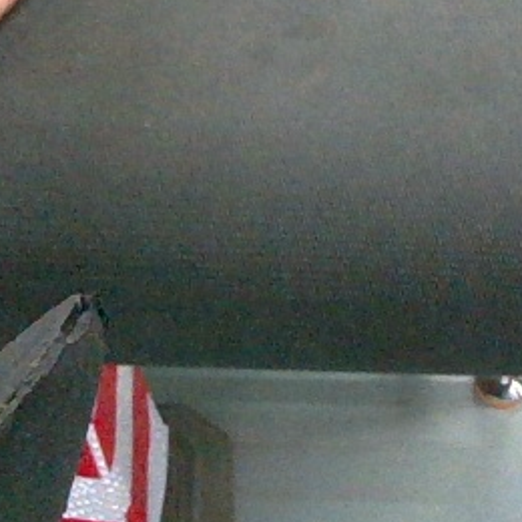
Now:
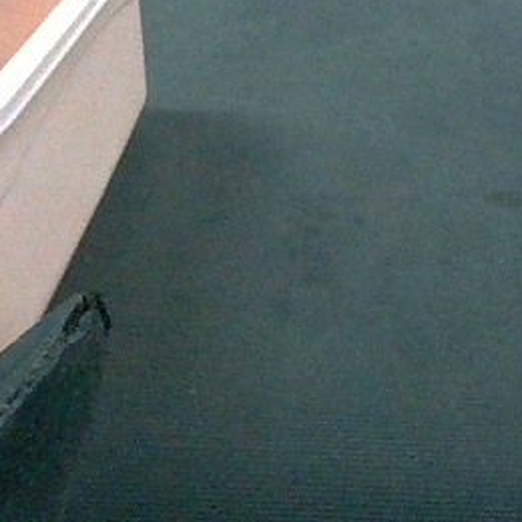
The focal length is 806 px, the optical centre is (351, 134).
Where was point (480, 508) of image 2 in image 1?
[510, 237]
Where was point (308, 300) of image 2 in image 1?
[292, 48]
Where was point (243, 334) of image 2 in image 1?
[213, 75]
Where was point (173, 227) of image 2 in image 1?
out of view
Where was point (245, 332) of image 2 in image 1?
[215, 73]
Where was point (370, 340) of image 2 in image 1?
[368, 80]
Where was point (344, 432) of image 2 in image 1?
[335, 159]
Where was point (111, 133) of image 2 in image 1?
out of view
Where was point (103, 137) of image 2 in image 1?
out of view
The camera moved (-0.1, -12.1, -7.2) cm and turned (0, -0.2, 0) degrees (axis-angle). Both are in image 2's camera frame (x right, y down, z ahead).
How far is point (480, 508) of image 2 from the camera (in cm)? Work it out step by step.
Match in image 1: (510, 237)
Lens distortion: small
Without the rotation = (510, 237) rotated by (0, 0.2, 0) degrees = (513, 237)
Disparity in y = 237 - 508 = -271 px
Pixels from centre = 237 - 134 = 103 px
Depth = (focal length * move down - pixels from centre * move ahead) / disparity = (806 * (-12.1) - 103 * (-7.2)) / (-271) = (-9752.6 - (-741.6)) / (-271) = -9011 / (-271) = 33.3 cm
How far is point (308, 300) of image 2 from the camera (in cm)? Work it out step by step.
Match in image 1: (292, 48)
Lens distortion: small
Without the rotation = (292, 48) rotated by (0, 0.2, 0) degrees = (295, 48)
Disparity in y = 48 - 300 = -252 px
Pixels from centre = 48 - 134 = -86 px
Depth = (focal length * move down - pixels from centre * move ahead) / disparity = (806 * (-12.1) - (-86) * (-7.2)) / (-252) = (-9752.6 - 619.2) / (-252) = -10371.8 / (-252) = 41.2 cm
